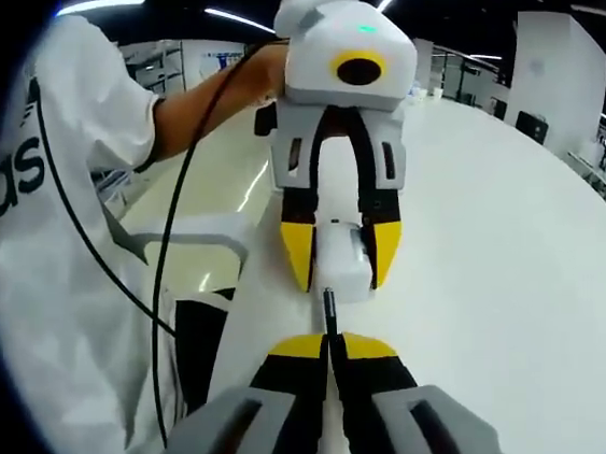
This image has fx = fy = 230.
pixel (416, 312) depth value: 14.7cm
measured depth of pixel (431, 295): 15.6cm
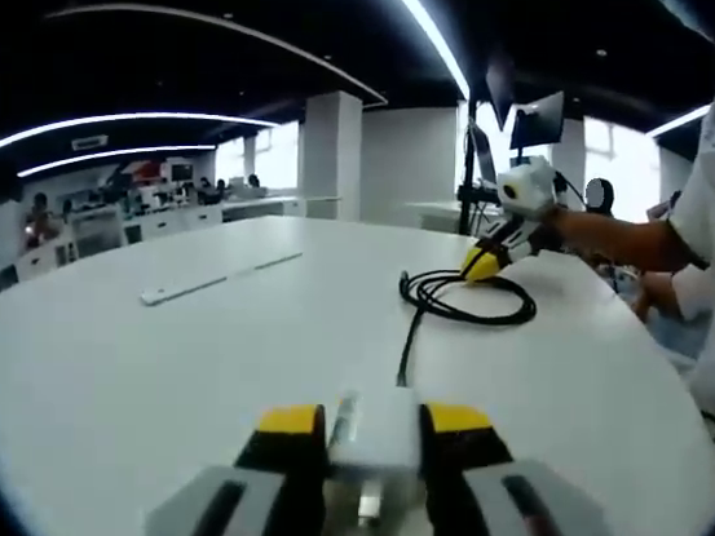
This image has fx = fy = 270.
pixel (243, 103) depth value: 418.8cm
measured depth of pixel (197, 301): 29.1cm
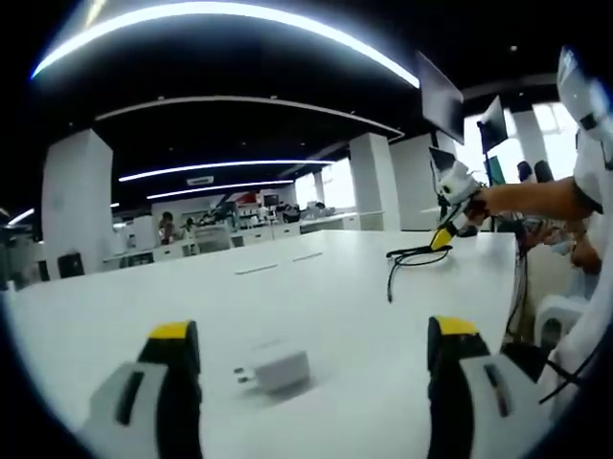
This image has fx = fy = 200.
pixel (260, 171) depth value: 609.2cm
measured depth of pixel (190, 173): 488.3cm
